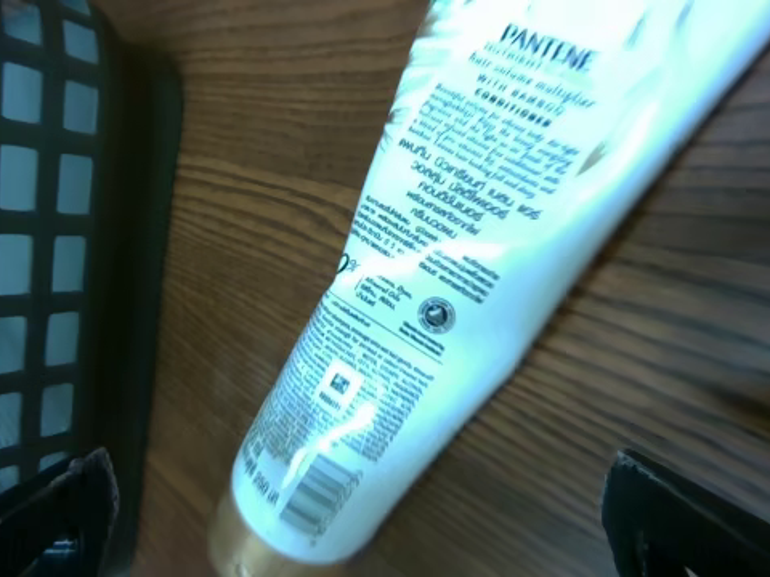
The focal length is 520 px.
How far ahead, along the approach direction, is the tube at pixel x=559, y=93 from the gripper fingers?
Approx. 0.043 metres.

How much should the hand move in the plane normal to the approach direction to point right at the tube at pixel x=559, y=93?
To line the gripper up with the tube at pixel x=559, y=93 in its own frame, it should move 0.042 metres to the right and 0.063 metres up.

